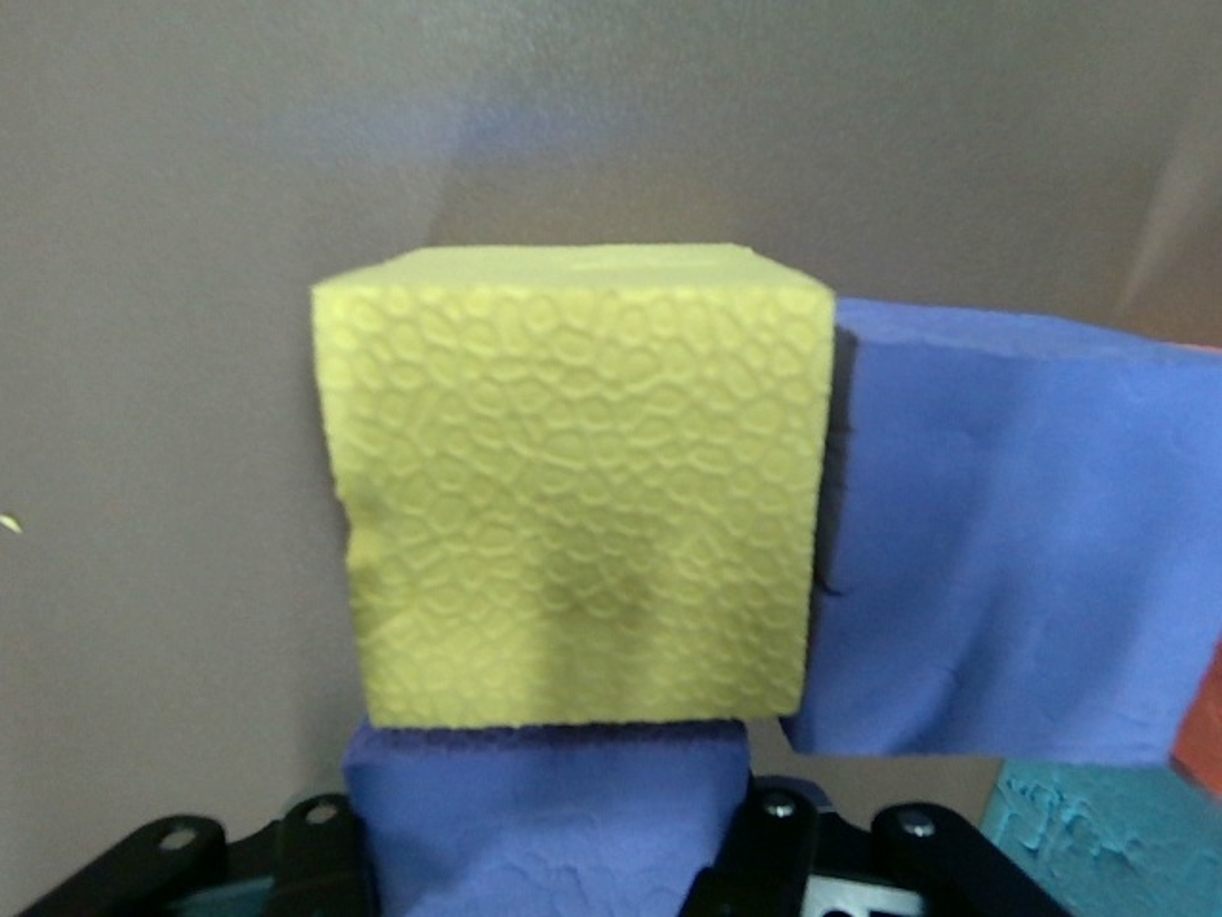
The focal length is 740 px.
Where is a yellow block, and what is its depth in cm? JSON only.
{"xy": [575, 499], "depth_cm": 8.8}
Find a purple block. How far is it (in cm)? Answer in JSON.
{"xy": [543, 828], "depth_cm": 11.2}
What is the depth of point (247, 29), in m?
0.12
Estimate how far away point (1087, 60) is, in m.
0.13
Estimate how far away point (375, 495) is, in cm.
8.7
